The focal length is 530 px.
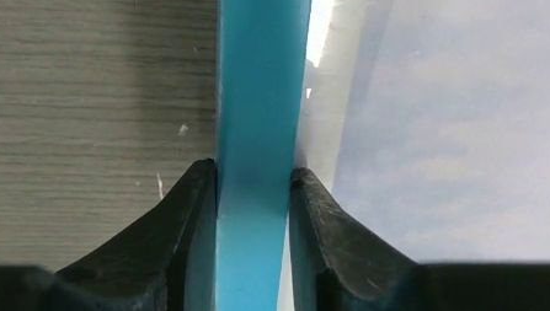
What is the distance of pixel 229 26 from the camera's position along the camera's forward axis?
0.121 metres

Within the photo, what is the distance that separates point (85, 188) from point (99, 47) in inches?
1.88

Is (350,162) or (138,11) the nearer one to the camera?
(138,11)

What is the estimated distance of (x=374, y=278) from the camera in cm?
7.6

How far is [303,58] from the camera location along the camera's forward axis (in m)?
0.127

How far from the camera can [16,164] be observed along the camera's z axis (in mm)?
152

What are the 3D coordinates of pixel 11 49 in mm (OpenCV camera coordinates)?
(-66, -27, 130)

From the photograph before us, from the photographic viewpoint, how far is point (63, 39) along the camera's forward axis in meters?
0.130

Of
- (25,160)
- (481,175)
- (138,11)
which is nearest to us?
(138,11)

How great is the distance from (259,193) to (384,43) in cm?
5.3

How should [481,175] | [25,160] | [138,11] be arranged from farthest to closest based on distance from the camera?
[481,175], [25,160], [138,11]

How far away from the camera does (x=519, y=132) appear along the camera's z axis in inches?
6.59

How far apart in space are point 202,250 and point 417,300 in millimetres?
79

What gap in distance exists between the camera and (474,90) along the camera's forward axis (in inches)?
6.11

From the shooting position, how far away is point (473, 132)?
0.165m

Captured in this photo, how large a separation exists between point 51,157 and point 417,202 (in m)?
0.116

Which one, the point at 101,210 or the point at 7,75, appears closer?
the point at 7,75

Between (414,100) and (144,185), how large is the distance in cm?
8.4

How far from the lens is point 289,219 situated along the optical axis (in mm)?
147

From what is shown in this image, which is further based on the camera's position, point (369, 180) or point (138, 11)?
point (369, 180)

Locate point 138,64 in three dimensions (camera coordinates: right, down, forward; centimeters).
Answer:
(-3.6, -2.4, 13.7)

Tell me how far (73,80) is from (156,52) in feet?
0.077

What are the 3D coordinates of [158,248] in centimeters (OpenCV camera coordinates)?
(-1.9, 1.5, 8.9)
